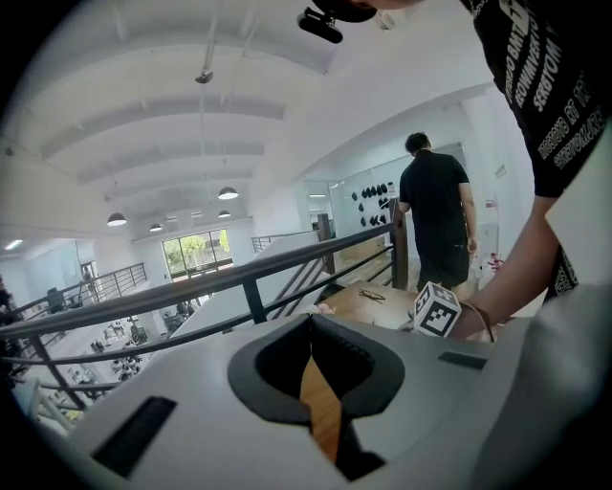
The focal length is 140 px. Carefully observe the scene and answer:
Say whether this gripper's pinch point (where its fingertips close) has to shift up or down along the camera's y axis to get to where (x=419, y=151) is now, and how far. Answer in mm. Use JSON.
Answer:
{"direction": "up", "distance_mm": 864}

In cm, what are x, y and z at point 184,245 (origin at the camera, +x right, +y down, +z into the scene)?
(-522.3, 5.4, 504.7)

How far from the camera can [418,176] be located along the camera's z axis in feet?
3.109

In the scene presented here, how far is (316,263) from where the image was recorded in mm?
2536

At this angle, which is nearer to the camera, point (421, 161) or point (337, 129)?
point (421, 161)

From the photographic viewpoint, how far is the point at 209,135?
256.5cm

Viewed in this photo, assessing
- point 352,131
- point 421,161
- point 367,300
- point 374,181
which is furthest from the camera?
point 374,181

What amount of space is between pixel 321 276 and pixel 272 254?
1.033 meters

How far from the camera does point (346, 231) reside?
174.56 inches

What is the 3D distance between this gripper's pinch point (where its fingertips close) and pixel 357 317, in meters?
0.542

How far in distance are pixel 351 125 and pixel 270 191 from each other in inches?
124.66

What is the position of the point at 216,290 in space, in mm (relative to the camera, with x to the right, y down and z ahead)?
(-364, 186, 511)

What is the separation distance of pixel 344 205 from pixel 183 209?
5.818 m

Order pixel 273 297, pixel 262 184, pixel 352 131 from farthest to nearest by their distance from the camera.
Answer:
pixel 262 184, pixel 273 297, pixel 352 131

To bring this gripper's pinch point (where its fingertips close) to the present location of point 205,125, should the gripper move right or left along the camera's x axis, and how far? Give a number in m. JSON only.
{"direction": "left", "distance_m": 2.211}

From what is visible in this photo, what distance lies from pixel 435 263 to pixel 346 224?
3.579m

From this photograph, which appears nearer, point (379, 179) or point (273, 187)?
point (379, 179)

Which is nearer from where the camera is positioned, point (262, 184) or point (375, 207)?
point (375, 207)

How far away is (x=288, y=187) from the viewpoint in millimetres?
3530

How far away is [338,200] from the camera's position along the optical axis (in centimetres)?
432.3

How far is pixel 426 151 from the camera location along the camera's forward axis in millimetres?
896

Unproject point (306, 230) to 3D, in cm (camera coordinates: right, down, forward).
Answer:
(-2.2, -35.6, 362.6)

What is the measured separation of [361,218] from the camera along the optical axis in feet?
13.137

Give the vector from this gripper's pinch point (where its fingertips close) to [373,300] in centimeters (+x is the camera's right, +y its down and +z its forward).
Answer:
(30.6, 21.7, 51.8)

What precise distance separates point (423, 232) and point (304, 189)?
3027mm

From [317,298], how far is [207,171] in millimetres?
5082

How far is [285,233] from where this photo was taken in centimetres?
423.6
